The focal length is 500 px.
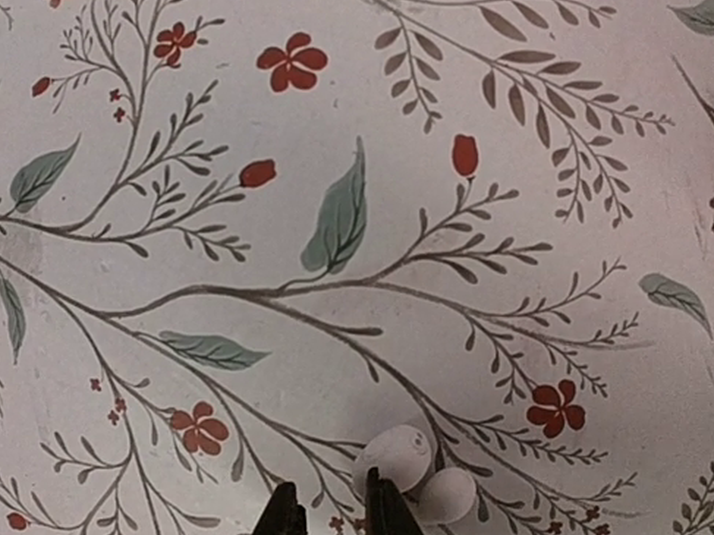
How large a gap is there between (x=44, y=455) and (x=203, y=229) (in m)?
0.091

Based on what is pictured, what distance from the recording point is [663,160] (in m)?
0.103

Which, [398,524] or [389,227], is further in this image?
[389,227]

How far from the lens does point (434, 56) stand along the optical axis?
0.111m

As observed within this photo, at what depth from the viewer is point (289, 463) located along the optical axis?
117mm

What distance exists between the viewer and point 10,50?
5.15 inches

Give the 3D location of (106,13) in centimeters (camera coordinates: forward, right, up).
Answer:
(12.5, -7.5, 7.7)

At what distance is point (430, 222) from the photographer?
0.112 meters

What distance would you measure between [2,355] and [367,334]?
117 millimetres

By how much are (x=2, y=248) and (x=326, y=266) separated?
0.106m

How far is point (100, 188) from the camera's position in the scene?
0.124m

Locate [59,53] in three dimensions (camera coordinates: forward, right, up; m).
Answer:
(0.127, -0.093, 0.067)

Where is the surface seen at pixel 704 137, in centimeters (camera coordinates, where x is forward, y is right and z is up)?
(10.1, 8.7, 3.1)

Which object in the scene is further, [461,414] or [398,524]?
[461,414]

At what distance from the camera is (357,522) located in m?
0.077

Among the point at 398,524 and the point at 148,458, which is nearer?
the point at 398,524

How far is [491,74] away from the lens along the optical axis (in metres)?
0.109

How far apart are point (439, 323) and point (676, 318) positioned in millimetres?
59

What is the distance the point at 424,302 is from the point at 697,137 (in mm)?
80

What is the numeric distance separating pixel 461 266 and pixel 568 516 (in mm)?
69

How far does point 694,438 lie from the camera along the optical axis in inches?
4.01
